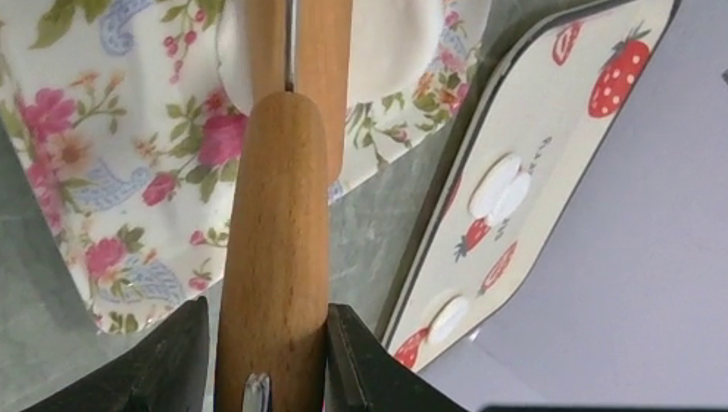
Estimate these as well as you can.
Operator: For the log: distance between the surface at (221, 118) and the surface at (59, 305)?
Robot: 3.5 inches
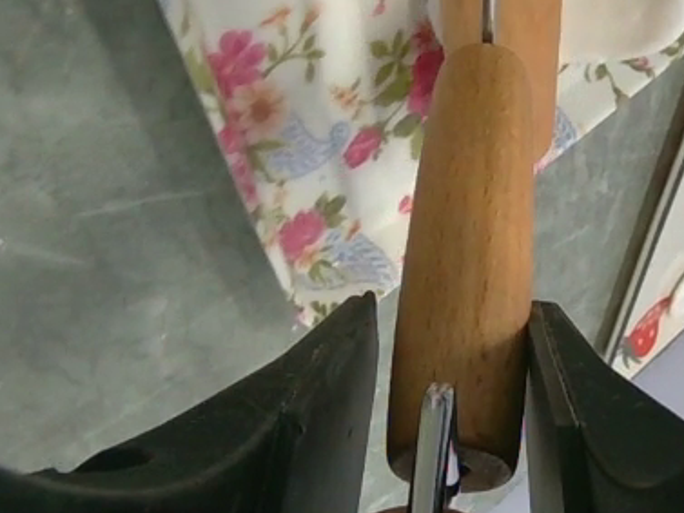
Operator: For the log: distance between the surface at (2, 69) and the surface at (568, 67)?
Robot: 7.6 inches
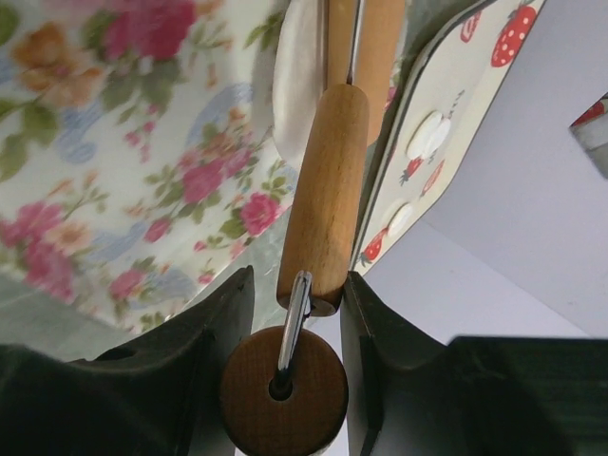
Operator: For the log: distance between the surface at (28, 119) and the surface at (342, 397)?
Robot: 4.4 inches
